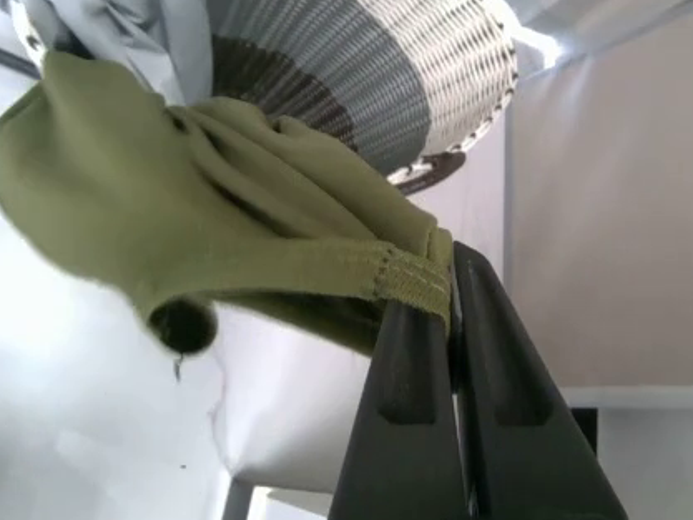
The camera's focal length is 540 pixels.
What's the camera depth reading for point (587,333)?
The camera's distance to point (587,333) comes out to 1036 mm.
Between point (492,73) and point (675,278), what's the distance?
The real-world distance between point (492,73) and point (675,278) is approximately 547 mm.
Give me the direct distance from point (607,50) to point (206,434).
The estimated distance from point (206,434) to point (607,50) is 1181 mm.
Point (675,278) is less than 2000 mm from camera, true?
Yes
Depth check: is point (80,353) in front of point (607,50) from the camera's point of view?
Yes
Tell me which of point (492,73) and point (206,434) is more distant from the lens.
In this photo, of point (492,73) and point (206,434), the more distant one is point (206,434).
